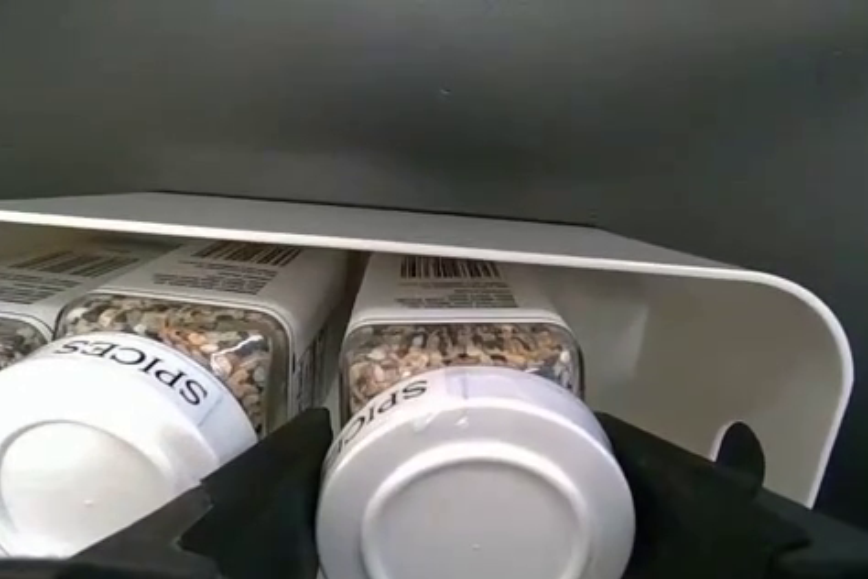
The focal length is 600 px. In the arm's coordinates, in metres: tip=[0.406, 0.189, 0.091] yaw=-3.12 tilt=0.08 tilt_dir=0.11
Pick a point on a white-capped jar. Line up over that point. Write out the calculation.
White-capped jar: at (473, 523)
Where the gripper would land: (461, 437)
Offset right in the image: about 0.002 m
Offset up in the image: about 0.005 m, ignoring height (the point only appears below the landing spot because of the viewpoint)
Image right, in the arm's axes = (cos(yaw), sin(yaw)) = (cos(-3.12), sin(-3.12)) = (-1.000, -0.022)
Image up, in the arm's axes = (-sin(yaw), cos(yaw)) = (0.022, -1.000)
Move = offset right * image right + offset up * image up = 0.002 * (-1.000, -0.022) + 0.005 * (0.022, -1.000) = (-0.002, -0.005) m
Goal = tip + move = (0.406, 0.189) + (-0.002, -0.005) = (0.404, 0.184) m
Distance to move = sqrt((-0.002)^2 + (-0.005)^2) = 0.005 m
Lined up already (within 0.02 m)? 0.005 < 0.02, so yes
